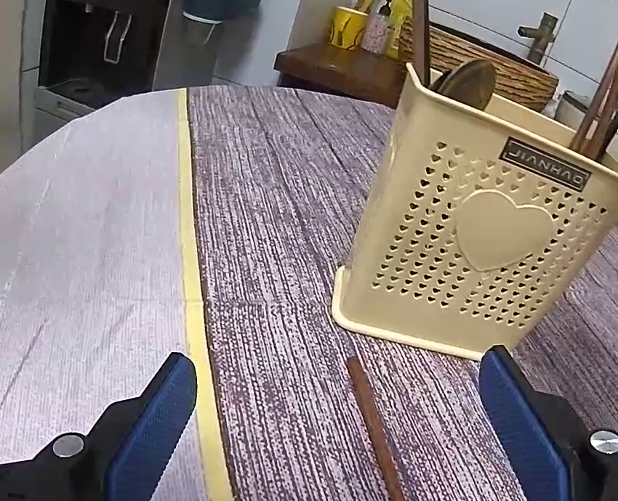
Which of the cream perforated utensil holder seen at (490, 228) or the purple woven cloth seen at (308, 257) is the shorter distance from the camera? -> cream perforated utensil holder
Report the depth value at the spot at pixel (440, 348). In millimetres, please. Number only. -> 277
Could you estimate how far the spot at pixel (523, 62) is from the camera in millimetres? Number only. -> 957
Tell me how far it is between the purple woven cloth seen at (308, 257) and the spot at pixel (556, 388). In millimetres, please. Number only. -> 207
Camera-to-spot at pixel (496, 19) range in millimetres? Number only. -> 1045
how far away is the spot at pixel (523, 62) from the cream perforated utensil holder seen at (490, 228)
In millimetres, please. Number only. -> 976
